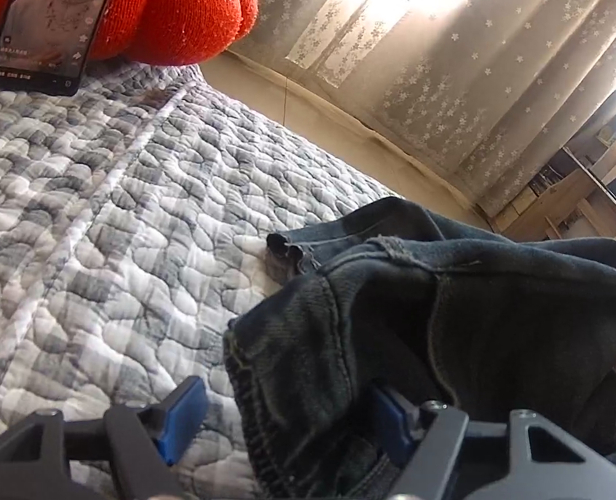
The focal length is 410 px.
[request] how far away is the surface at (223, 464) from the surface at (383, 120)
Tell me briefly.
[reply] Taking depth into account, the surface at (383, 120) and the surface at (223, 464) are 201.5 centimetres apart.
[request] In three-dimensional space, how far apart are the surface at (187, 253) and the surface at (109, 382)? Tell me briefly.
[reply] Measured point to point, the surface at (187, 253) and the surface at (109, 382) are 8.5 centimetres apart.
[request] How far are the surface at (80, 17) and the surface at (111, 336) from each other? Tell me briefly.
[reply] The Euclidean distance from the surface at (80, 17) to the surface at (111, 336) measures 23.3 centimetres.
